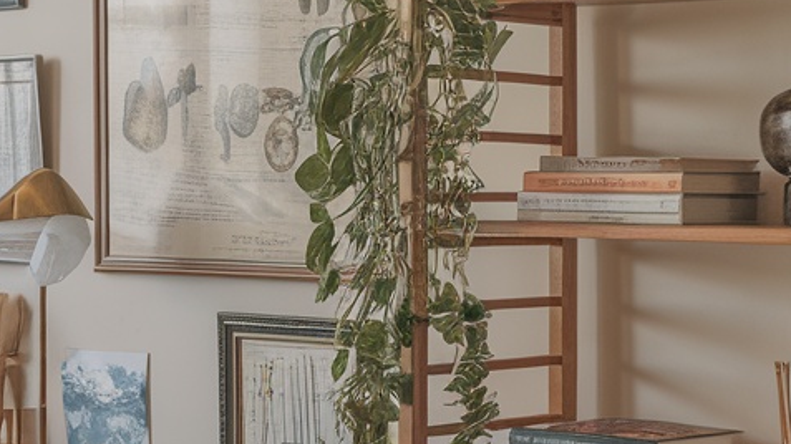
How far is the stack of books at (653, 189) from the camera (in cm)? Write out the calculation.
Endpoints: (518, 194), (759, 192)
True span ≈ 28.1 cm
Apparent span = sqrt((759 - 518)^2 + (194 - 192)^2) = 241 px
Focal length ≈ 2110 px
Distance = focal length * true span / apparent span = 2110 * 28.1 / 241 = 246.0 cm
